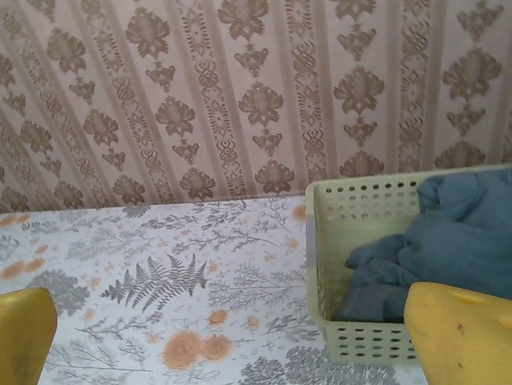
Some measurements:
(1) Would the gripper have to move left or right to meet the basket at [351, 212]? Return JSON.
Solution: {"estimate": "right"}
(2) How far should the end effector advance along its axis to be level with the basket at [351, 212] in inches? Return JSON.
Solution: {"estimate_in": 13.2}
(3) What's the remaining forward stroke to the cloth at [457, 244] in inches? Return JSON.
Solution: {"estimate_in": 7.9}
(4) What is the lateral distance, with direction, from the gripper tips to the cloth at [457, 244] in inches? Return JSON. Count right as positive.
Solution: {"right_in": 8.7}
